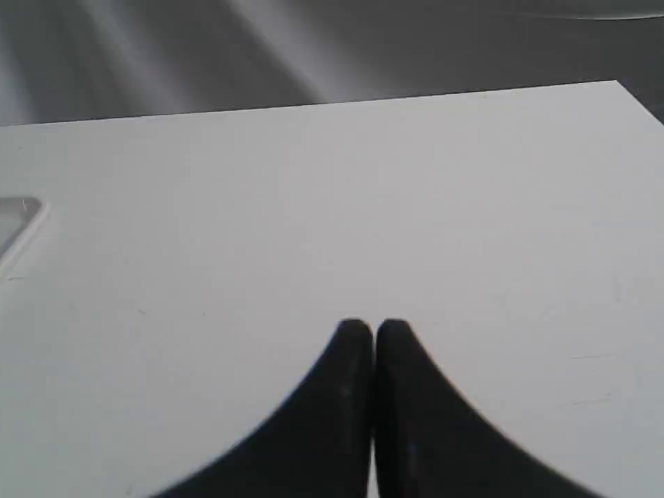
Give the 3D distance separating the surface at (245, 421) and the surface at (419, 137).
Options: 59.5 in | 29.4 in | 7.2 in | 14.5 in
14.5 in
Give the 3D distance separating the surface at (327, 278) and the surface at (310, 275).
0.5 in.
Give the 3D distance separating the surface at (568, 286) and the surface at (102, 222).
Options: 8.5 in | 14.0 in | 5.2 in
14.0 in
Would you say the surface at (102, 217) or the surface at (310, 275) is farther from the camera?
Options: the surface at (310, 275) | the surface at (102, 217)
the surface at (102, 217)
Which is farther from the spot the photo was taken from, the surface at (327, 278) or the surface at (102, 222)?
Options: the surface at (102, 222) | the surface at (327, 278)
the surface at (102, 222)
